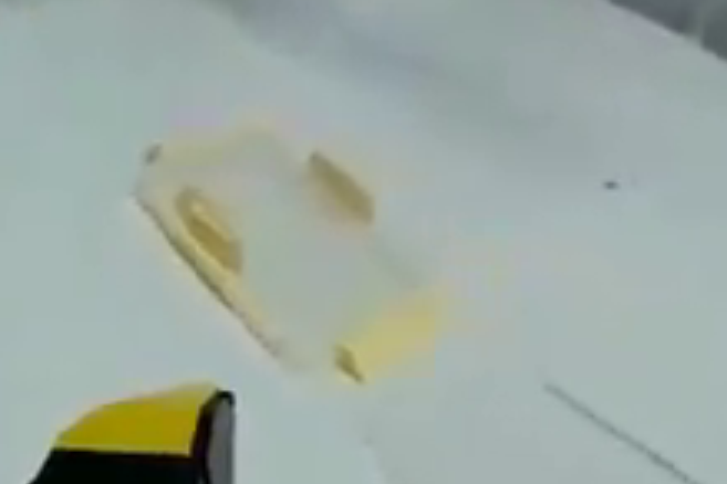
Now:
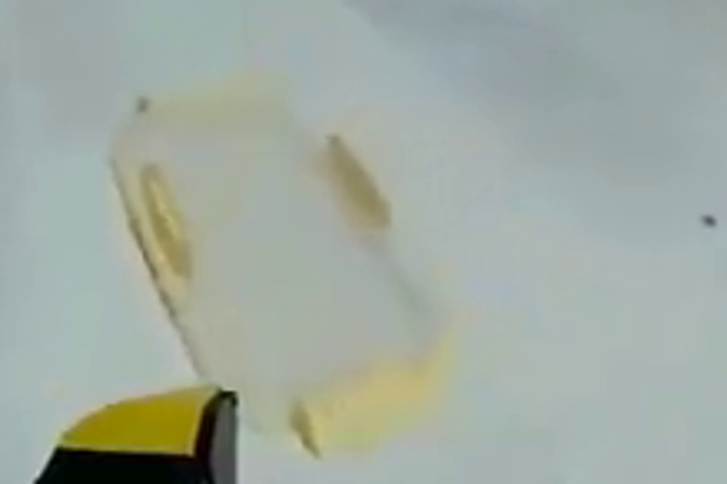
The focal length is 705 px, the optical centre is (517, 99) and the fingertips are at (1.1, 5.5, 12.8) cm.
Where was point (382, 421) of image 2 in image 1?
[402, 350]
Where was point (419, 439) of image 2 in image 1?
[433, 359]
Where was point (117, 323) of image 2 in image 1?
[177, 311]
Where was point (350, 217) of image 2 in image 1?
[341, 214]
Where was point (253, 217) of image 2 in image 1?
[267, 223]
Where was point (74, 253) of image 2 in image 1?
[135, 267]
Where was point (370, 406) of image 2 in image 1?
[391, 341]
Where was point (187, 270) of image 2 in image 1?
[236, 263]
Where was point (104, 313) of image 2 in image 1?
[164, 306]
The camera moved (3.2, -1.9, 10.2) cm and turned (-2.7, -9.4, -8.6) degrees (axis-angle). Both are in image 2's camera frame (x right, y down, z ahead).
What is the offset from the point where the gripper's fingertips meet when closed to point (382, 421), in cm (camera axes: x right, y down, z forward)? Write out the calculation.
In image 1: (402, 350)
Lens distortion: too large to triangulate
Estimated depth ≈ 24.7 cm
Right of the camera ≈ -5.2 cm
Down from the camera ≈ 12.4 cm
Offset = (right, down, depth) - fingertips = (-5.2, 12.4, 24.7) - (1.1, 5.5, 12.8) = (-6.3, 6.9, 11.9) cm
If I closed now, would that point be between the fingertips? no
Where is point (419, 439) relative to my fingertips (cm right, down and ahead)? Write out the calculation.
In image 1: (433, 359)
Lens distortion: too large to triangulate
Estimated depth ≈ 24.7 cm
Right of the camera ≈ -3.8 cm
Down from the camera ≈ 13.1 cm
Offset = (right, down, depth) - fingertips = (-3.8, 13.1, 24.7) - (1.1, 5.5, 12.8) = (-4.9, 7.6, 11.9) cm
If I closed now, would that point be between the fingertips? no
